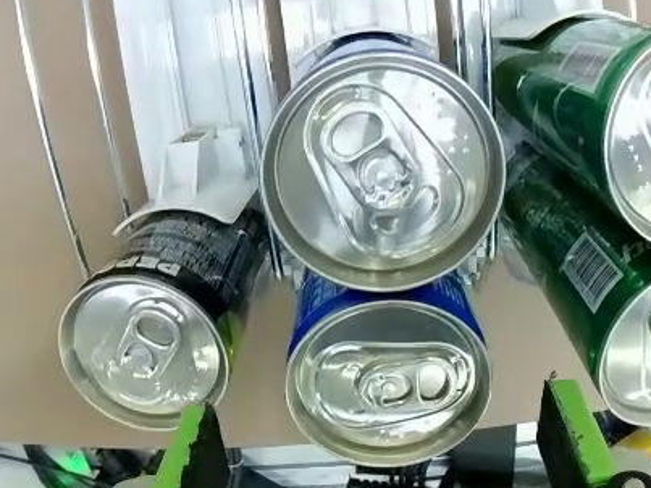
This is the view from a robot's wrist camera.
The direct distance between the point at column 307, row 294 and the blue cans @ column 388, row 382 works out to 3.5 centimeters.
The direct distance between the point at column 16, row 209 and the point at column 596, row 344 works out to 27.6 centimeters.
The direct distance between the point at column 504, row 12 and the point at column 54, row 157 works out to 22.1 centimeters.
